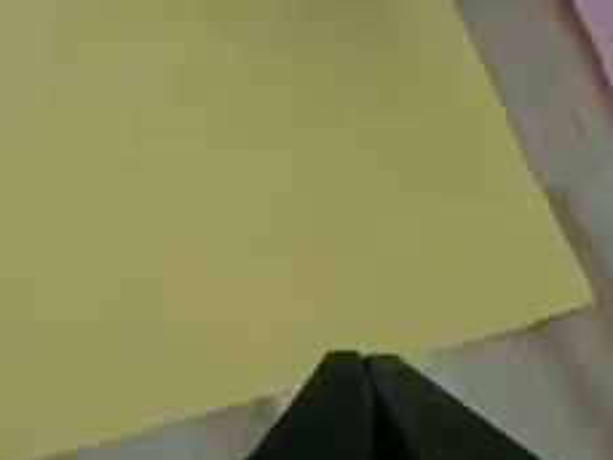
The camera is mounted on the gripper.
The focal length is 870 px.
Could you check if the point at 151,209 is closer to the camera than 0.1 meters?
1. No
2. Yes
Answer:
1. No
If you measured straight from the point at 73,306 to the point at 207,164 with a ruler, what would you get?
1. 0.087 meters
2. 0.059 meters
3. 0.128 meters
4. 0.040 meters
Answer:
2. 0.059 meters
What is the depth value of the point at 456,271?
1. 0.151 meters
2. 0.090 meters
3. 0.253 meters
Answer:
3. 0.253 meters
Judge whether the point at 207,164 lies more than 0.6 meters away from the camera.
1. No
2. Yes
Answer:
1. No
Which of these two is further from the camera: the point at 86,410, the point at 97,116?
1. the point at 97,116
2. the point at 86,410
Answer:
1. the point at 97,116
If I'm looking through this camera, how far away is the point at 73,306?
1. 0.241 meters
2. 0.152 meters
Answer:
1. 0.241 meters
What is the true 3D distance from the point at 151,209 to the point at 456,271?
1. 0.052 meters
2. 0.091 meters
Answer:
2. 0.091 meters
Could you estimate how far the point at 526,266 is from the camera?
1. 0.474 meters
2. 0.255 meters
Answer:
2. 0.255 meters
